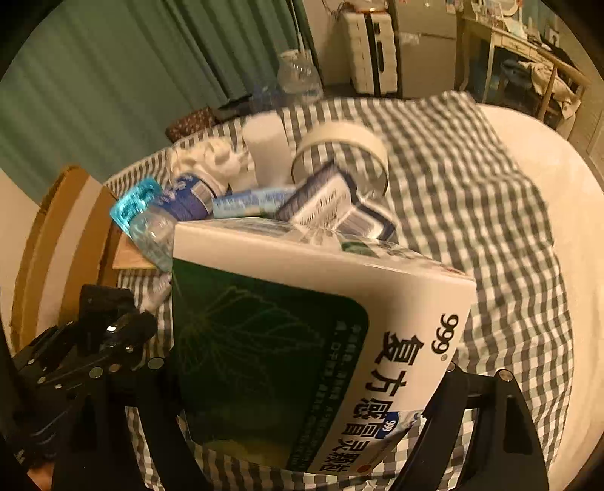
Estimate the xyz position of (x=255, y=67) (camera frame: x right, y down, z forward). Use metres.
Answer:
(-0.371, -1.492, 1.393)

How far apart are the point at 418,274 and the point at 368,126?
0.26 m

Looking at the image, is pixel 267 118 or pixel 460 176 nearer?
pixel 267 118

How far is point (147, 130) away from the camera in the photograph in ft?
3.26

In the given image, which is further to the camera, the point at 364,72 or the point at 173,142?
the point at 173,142

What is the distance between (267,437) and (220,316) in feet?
0.17

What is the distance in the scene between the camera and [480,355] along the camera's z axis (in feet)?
0.43

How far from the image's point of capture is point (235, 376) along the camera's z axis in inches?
2.37

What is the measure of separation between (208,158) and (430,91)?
158.6cm

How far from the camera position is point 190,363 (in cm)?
6.2

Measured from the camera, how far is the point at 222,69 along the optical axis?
53.71 inches

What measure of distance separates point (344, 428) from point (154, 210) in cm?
21.0

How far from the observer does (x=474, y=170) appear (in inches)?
7.34

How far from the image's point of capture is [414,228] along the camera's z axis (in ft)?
0.61

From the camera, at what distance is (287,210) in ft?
0.53

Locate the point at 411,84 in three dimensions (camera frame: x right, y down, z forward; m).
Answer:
(0.695, -1.078, 1.070)

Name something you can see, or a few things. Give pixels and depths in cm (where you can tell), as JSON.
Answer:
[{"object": "white cylinder", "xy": [264, 147], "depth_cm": 15.7}, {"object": "tape roll", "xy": [340, 151]}]

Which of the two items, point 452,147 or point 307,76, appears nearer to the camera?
point 452,147
